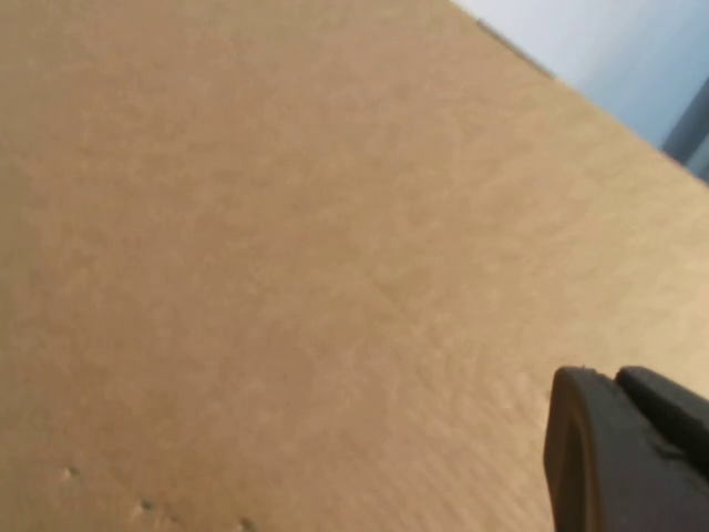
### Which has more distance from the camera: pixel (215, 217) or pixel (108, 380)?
Pixel (215, 217) is deeper.

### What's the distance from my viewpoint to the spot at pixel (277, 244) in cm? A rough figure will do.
20 cm.

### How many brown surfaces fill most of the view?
Just one.

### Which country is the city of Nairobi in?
Nairobi is in Kenya.

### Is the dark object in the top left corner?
No, it's at the bottom right.

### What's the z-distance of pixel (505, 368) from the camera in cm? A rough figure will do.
19 cm or so.

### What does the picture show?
A close-up of a plain brown, board-like surface with a few small marks at the lower left, a dark gripper part at the lower right, and a blurry pale blue area at the upper right.

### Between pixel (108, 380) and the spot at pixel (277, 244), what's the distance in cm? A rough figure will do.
That's roughly 6 cm.

